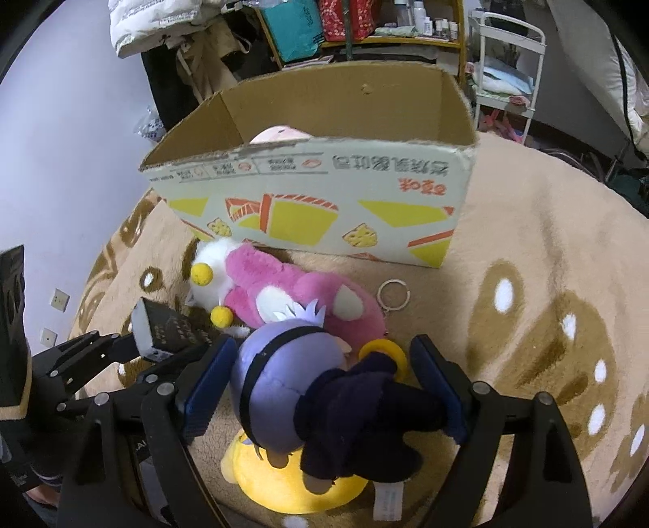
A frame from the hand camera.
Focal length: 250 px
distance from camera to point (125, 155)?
78.0cm.
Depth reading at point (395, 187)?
12.3cm.
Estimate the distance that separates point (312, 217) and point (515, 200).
21.0cm.
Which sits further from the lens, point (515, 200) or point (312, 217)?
Point (515, 200).
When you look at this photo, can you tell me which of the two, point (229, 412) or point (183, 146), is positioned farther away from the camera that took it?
Point (183, 146).
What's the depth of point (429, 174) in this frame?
10.8cm.
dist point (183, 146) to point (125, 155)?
103.7cm.
